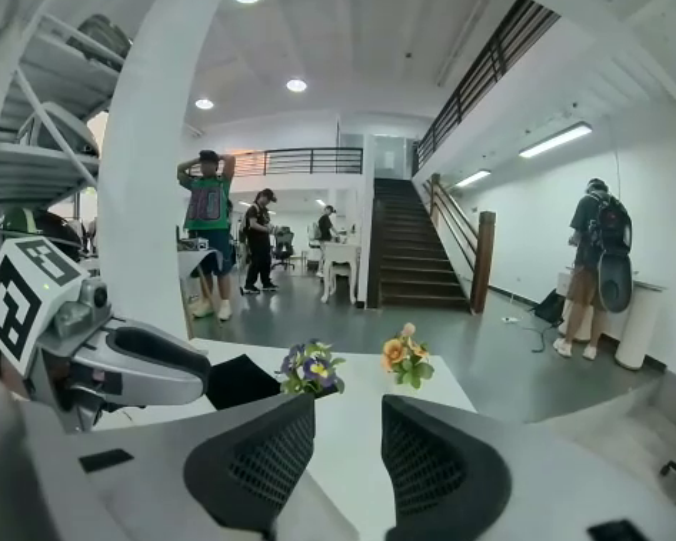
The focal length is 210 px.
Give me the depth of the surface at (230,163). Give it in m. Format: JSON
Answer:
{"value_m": 2.00}
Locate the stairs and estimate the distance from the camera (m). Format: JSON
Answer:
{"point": [410, 254], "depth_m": 3.33}
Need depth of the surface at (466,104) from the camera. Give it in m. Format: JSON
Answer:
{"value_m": 2.67}
